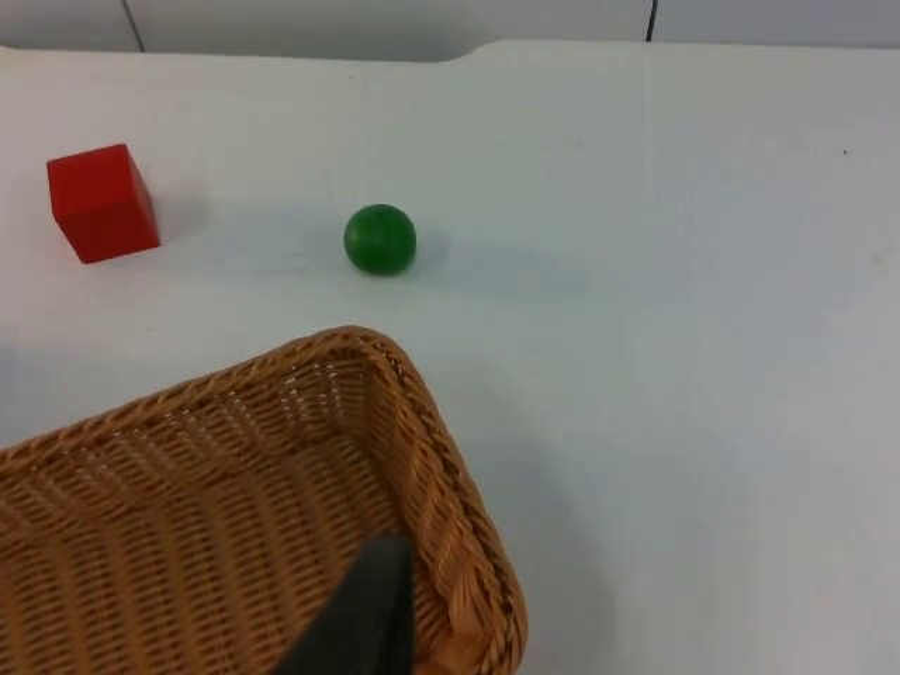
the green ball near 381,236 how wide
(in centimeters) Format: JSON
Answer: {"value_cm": 4.5}
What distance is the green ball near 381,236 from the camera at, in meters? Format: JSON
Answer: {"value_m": 0.518}
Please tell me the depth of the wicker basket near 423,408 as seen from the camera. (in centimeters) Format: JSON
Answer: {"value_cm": 41.7}
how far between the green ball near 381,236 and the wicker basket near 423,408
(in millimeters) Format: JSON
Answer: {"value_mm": 144}
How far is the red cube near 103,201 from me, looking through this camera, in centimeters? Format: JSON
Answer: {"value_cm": 51.8}
